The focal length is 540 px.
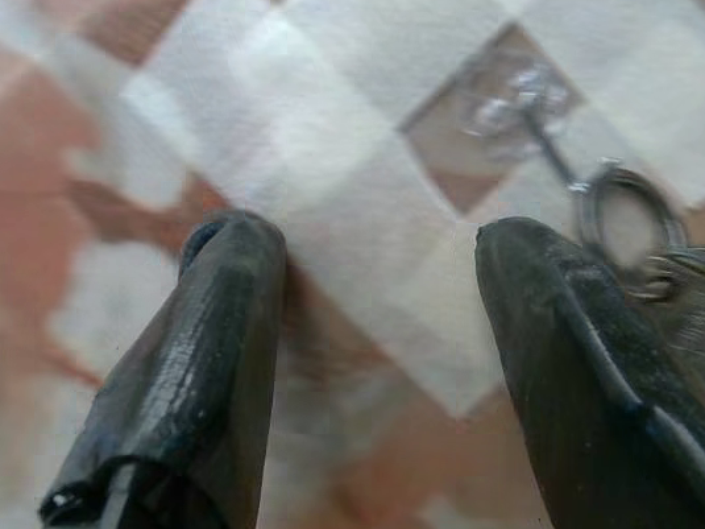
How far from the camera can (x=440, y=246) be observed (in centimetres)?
11.3

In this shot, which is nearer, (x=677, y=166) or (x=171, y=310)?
(x=171, y=310)

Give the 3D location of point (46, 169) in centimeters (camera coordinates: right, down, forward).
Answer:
(-6.3, -2.0, 11.1)

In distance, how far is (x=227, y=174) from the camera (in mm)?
112

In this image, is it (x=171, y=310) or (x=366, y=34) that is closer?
(x=171, y=310)

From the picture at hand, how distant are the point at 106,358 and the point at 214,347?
65mm

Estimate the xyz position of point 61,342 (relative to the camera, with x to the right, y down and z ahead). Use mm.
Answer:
(-61, 16, 115)

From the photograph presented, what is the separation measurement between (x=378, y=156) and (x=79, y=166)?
0.062m

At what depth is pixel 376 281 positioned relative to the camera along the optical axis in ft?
0.371

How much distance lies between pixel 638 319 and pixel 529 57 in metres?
0.069

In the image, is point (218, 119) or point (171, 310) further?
point (218, 119)

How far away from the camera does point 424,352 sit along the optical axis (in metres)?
0.114

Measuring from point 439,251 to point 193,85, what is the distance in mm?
62

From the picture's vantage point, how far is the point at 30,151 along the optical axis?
11.1 centimetres

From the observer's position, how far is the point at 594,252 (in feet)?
0.358

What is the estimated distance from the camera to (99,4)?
4.30 inches

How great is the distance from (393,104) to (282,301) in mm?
47

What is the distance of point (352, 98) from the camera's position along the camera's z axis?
111mm

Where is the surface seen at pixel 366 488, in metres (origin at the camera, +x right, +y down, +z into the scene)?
(0.003, 0.047, 0.115)

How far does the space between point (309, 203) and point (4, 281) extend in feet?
0.213

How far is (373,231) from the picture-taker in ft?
0.370
